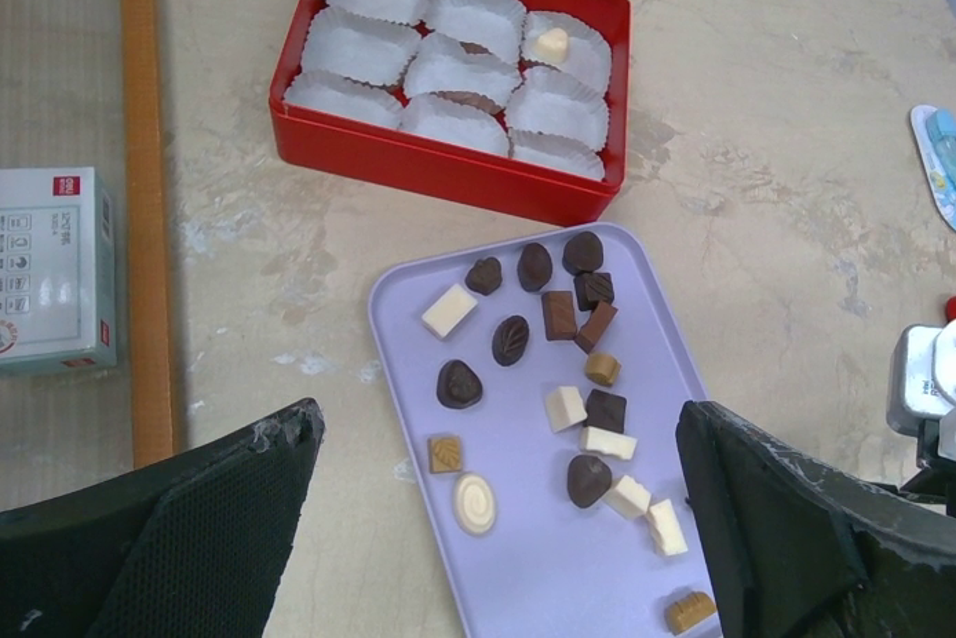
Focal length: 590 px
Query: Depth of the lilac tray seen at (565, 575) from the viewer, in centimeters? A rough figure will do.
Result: 38 cm
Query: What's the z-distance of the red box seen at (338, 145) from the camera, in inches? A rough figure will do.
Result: 16 in
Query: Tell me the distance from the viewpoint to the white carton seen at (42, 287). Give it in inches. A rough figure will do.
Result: 12 in
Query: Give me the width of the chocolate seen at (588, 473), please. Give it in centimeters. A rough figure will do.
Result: 3 cm
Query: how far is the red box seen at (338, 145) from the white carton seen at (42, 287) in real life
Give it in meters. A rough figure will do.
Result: 0.19 m
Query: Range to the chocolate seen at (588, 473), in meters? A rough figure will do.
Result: 0.39 m
